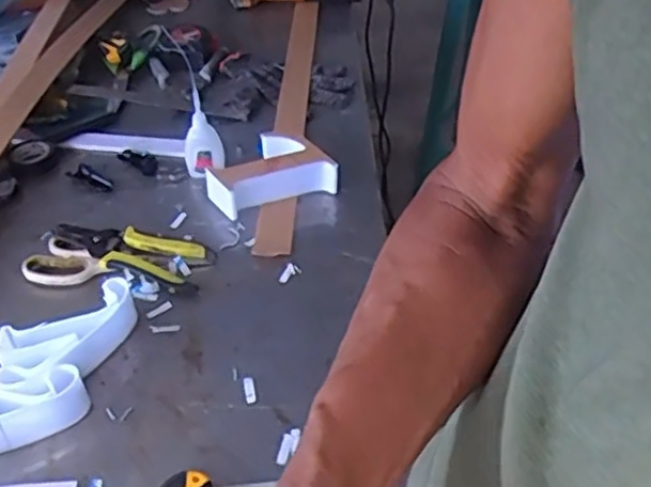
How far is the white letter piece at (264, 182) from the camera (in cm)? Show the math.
Endpoints: (208, 197), (336, 163)
Actual size ≈ 15.0 cm
Size in the image = √((336 − 208)² + (197 − 163)²) = 132 px
Focal length ≈ 730 px
Distance from the camera = focal length × actual size ÷ size in the image = 730 × 15.0 ÷ 132 = 83.0 cm
